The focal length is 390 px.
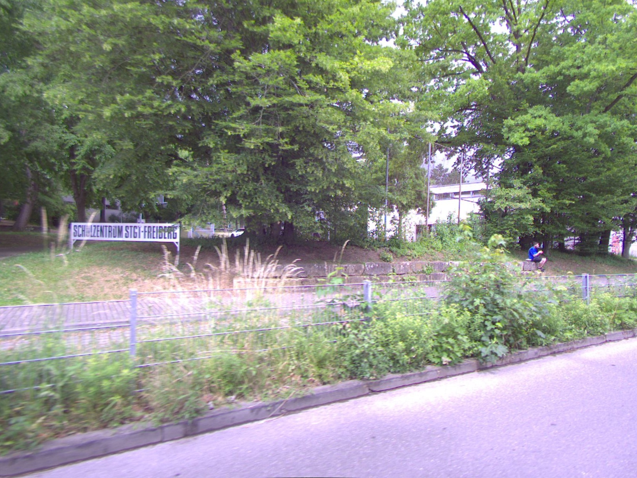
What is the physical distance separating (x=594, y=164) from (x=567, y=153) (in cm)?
450

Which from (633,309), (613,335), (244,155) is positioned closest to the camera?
(613,335)

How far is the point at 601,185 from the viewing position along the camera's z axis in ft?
58.2

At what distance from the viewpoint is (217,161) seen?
10.2 metres

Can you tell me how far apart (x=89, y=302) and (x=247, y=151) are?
5.54m

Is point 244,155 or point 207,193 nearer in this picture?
point 244,155

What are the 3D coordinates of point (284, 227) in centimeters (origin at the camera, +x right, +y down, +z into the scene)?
(-137, -44, 1576)

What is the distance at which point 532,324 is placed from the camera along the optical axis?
234 inches

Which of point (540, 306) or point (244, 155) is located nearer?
point (540, 306)

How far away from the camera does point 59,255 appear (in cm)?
1161

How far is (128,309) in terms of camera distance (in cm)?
730

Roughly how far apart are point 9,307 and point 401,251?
36.4 ft

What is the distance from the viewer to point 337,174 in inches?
398

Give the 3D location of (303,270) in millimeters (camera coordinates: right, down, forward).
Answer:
(-416, 858, 11243)

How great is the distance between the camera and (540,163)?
19.7m

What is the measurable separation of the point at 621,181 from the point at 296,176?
15.4 metres

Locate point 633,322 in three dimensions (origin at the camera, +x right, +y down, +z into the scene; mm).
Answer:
(5890, 1496, 7390)

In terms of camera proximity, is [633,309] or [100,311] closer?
[100,311]

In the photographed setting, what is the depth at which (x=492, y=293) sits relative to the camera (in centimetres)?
528

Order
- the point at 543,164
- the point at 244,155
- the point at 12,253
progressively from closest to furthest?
the point at 244,155 < the point at 12,253 < the point at 543,164

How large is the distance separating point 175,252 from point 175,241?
13.7 inches

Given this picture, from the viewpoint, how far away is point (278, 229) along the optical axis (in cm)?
1320

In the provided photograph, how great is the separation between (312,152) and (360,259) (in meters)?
3.58
